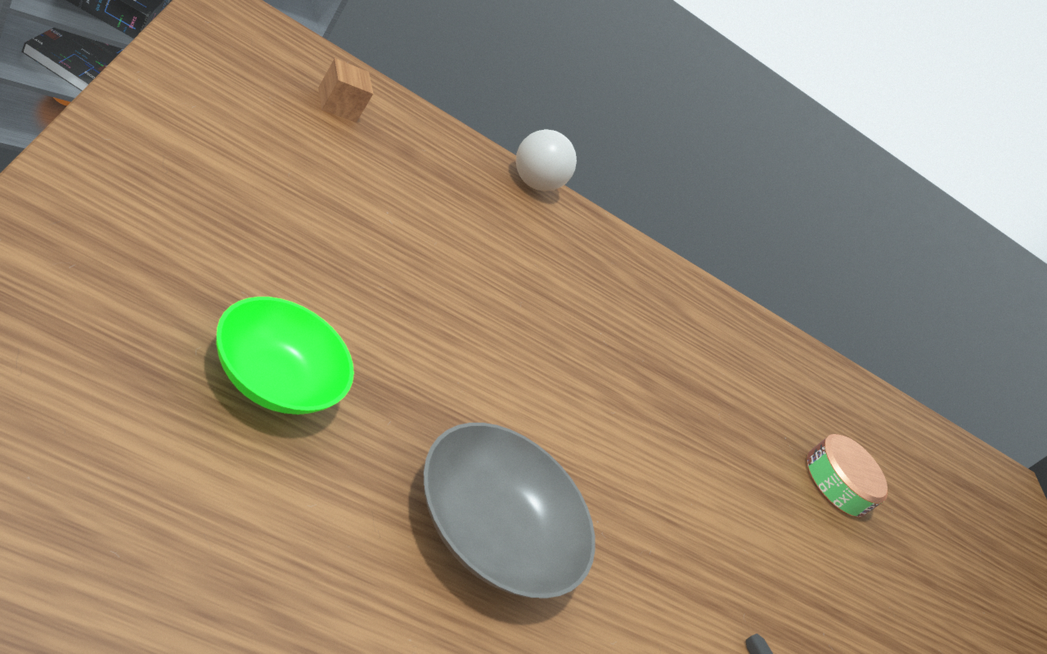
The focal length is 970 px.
Can you estimate how far the can seen at [847, 475] is from the cube seen at [345, 90]? roughly 62.7 cm
Which of the can seen at [847, 475] and the bowl seen at [283, 356] is at the greater distance from the camera? the can
Calculate the distance from pixel [534, 498] to the bowl seen at [283, 356]. roughly 21.5 cm
quick q: the cube seen at [345, 90] under 230 cm from the cam? (yes/no) yes
Which one's further back, pixel [511, 62] or pixel [860, 425]? pixel [511, 62]
